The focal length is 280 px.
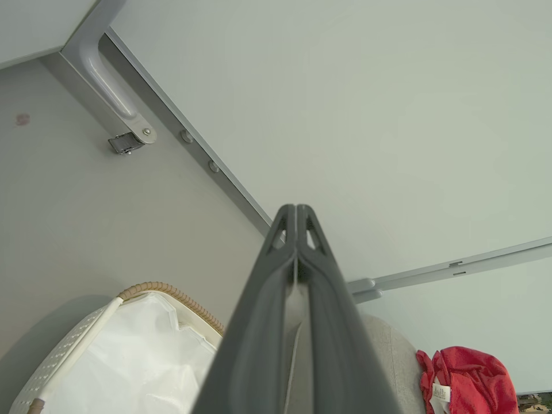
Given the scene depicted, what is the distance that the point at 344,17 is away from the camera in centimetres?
45.9

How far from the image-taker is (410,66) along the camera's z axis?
485 mm

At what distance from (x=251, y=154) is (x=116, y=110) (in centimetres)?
29.3

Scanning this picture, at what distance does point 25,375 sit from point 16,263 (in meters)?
0.148

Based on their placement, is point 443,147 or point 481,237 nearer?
point 443,147

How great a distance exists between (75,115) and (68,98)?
3.6 cm

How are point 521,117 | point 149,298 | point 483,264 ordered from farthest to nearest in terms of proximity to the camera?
point 483,264 → point 521,117 → point 149,298

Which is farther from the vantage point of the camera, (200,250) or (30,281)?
(200,250)

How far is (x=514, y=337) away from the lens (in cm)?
95.0

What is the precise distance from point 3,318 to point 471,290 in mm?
1084

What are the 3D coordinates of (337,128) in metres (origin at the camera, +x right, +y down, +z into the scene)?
(0.136, -0.171, 0.594)

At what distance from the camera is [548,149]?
0.521 meters

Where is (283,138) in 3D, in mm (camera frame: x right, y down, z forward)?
(20, -158, 637)

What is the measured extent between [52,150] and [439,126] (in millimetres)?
720

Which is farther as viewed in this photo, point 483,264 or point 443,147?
point 483,264

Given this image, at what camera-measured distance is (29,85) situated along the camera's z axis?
475mm

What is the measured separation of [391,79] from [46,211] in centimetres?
63.4

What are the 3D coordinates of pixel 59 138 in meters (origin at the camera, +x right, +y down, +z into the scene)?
(-0.381, -0.121, 0.492)

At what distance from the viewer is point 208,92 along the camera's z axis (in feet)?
1.968

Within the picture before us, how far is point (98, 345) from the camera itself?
0.383 meters

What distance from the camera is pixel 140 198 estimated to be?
0.586 m

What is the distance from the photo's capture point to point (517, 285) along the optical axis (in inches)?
31.05

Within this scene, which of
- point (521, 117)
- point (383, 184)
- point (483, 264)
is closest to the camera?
point (521, 117)
